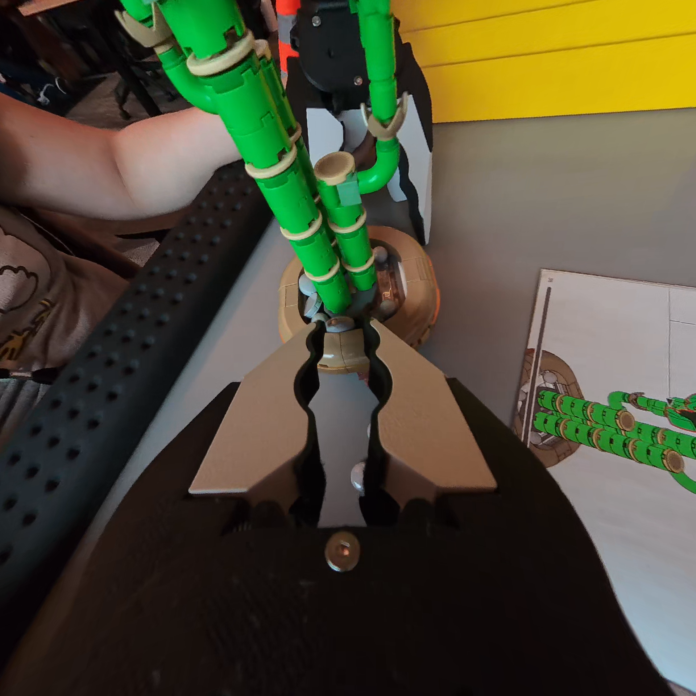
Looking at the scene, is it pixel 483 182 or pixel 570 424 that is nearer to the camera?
pixel 570 424

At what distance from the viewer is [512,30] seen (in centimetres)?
22.4

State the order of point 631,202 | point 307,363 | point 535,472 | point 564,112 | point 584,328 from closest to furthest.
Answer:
point 535,472, point 307,363, point 584,328, point 631,202, point 564,112

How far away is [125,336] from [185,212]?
5.68 inches

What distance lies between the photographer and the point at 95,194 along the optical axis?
1.118 ft

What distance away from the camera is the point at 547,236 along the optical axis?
0.217 m

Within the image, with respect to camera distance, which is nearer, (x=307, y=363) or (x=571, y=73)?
(x=307, y=363)

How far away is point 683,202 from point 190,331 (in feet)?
1.239

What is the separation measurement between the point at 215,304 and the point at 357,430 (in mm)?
169

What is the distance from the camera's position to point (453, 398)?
8.8cm

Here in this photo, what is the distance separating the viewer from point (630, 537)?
5.26 inches

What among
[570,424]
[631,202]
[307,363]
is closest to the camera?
[307,363]

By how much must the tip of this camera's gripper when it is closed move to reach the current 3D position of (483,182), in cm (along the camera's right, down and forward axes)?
(12.1, -13.2, 10.3)

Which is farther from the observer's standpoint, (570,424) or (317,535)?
(570,424)

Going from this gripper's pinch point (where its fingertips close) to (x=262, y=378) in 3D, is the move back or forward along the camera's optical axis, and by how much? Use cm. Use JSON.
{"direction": "back", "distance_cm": 5.7}

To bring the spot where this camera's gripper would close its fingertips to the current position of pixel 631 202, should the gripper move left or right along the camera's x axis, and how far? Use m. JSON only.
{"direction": "right", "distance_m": 0.209}

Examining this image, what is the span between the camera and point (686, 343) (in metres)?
0.165

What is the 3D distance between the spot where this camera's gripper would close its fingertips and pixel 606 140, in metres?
0.285

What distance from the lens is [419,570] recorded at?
4.8cm

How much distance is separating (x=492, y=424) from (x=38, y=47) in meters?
4.640

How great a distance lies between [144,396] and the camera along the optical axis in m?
0.220

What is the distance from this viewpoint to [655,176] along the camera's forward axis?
0.218 meters

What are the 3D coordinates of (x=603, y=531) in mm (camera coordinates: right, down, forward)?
(120, 86, 137)

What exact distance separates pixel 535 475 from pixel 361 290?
119mm

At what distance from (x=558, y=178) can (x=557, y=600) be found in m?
0.298

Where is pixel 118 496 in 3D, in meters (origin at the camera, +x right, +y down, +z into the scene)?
(-0.160, 0.104, 0.204)

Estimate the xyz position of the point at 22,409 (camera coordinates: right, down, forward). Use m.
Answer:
(-0.305, 0.058, 0.274)
